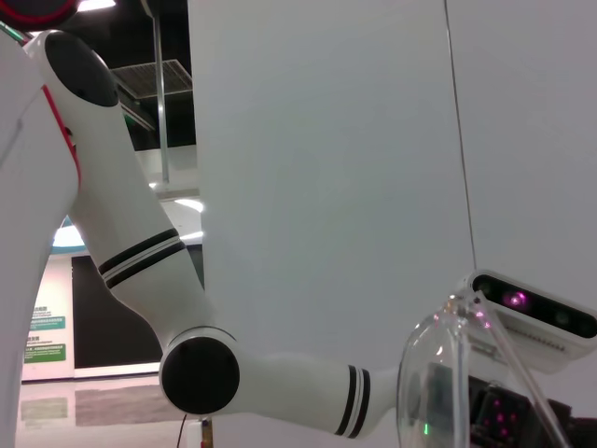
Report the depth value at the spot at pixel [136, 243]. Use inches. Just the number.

17.3

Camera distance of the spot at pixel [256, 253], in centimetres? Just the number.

81.0

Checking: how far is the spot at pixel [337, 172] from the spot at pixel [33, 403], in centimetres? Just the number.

603.5

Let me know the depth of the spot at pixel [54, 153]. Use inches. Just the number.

13.7

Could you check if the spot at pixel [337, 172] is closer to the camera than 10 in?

No

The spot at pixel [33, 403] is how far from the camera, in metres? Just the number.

5.805

